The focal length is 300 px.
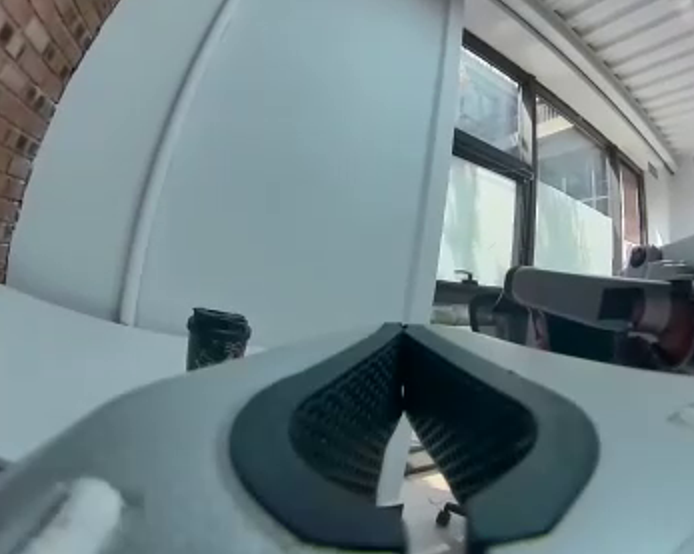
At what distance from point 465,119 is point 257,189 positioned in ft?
4.339

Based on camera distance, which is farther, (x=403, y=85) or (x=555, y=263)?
(x=555, y=263)

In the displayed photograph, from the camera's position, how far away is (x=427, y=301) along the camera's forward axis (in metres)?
1.125

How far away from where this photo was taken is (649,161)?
2263mm

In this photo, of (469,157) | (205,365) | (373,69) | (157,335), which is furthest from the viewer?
(469,157)

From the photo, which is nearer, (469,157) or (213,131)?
(213,131)

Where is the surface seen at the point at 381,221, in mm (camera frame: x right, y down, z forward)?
(118, -195, 1051)

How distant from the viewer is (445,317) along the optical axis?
1.558m

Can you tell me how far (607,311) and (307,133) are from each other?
969 millimetres

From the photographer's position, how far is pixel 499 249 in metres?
1.721

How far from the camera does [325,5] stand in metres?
0.850

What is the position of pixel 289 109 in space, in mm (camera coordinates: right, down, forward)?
(-208, -537, 884)

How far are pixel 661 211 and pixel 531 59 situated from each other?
2.785 m

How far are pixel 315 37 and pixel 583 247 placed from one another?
8.406ft

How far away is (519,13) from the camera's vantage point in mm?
1175

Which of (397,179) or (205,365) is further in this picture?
(397,179)

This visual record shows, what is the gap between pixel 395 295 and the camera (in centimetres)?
110.5

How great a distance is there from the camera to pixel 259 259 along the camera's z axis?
926 millimetres

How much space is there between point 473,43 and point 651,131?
7.799ft

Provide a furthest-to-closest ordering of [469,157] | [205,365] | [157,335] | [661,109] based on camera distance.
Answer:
1. [661,109]
2. [469,157]
3. [157,335]
4. [205,365]

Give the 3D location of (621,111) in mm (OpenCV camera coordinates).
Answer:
(2495, -1341, 1762)

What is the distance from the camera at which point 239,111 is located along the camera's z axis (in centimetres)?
83.2

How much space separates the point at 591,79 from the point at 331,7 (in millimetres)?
2171
